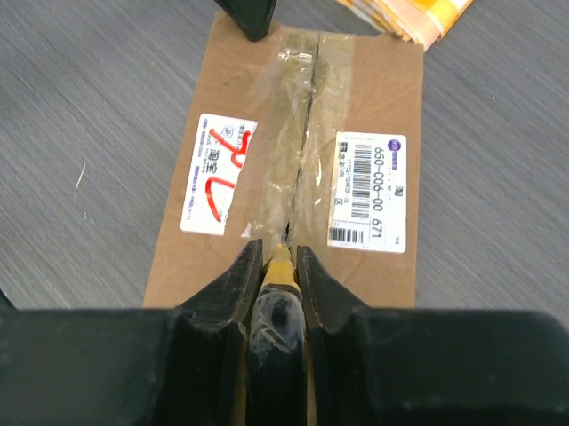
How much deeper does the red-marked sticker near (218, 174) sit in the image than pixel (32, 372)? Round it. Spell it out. eighteen centimetres
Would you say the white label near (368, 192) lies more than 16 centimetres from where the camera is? yes
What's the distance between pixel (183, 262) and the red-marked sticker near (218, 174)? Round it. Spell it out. five centimetres
